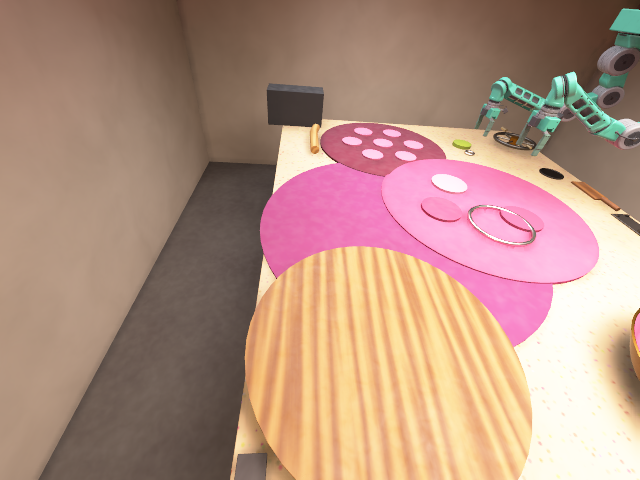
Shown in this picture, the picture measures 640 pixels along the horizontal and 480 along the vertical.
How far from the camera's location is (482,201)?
134.8 cm

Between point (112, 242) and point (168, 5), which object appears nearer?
point (112, 242)

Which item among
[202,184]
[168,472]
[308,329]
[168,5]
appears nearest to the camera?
[308,329]

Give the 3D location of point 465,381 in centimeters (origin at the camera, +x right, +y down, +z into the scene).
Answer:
(34.6, 33.6, 65.7)

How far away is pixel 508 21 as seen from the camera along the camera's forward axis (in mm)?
2298

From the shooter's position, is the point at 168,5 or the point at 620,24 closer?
the point at 620,24

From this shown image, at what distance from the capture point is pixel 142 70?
5.554 ft

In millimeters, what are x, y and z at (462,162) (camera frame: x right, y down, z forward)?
(855, -465, 1660)

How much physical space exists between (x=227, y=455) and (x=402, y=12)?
312.4 cm

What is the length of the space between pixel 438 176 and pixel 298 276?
1.04 metres

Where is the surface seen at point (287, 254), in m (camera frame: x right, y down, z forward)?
(-0.117, 0.052, 0.999)

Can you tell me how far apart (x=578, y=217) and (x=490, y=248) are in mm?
609

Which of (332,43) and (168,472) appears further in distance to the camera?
(332,43)

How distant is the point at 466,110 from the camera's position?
2.77 metres

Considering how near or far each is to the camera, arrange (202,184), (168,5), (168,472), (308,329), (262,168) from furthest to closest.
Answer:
(262,168) > (202,184) > (168,5) > (168,472) > (308,329)

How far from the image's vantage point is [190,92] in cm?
244.1

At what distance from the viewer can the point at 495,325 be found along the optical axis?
77.9 centimetres

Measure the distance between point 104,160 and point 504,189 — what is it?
205.4 cm

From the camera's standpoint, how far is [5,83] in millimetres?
910

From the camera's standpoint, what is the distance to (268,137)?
2864 mm

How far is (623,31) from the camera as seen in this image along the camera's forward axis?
1.26 meters

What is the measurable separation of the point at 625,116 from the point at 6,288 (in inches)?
160.32

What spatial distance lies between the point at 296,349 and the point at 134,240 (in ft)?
4.80
